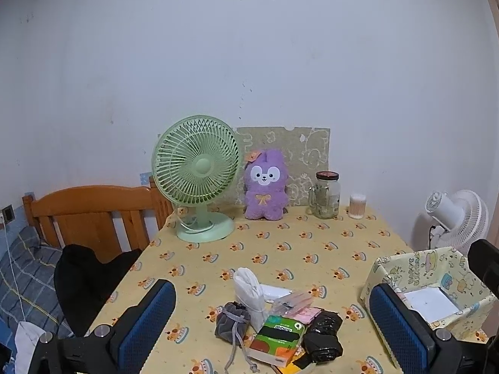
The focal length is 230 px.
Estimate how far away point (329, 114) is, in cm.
72.7
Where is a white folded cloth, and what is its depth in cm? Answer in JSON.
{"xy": [250, 293], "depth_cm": 31.1}
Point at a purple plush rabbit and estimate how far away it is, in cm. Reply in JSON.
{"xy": [265, 186], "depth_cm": 70.6}
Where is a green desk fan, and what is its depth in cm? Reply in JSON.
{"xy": [197, 181], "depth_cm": 50.3}
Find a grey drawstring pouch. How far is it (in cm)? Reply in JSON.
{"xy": [232, 324], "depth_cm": 30.8}
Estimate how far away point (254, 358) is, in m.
0.26
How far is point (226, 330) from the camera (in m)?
0.30
